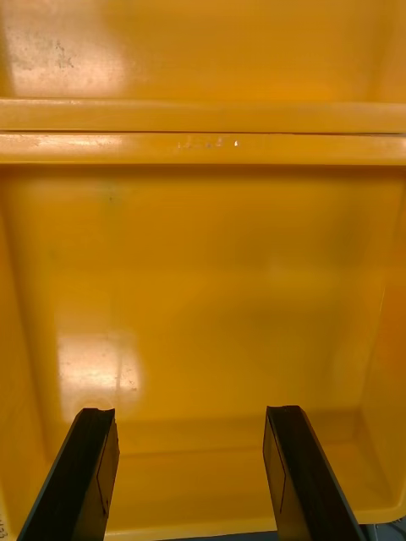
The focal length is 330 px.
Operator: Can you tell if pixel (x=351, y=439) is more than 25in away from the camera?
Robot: no
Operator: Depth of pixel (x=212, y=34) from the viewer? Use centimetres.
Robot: It's about 21.1cm away.
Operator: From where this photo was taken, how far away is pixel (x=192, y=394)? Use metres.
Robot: Somewhere near 0.298m.
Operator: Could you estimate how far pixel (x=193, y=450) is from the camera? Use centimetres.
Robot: I'd say 31.9cm.
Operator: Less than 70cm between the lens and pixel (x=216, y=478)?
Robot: yes
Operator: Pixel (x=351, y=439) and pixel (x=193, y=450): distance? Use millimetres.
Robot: The distance is about 158mm.
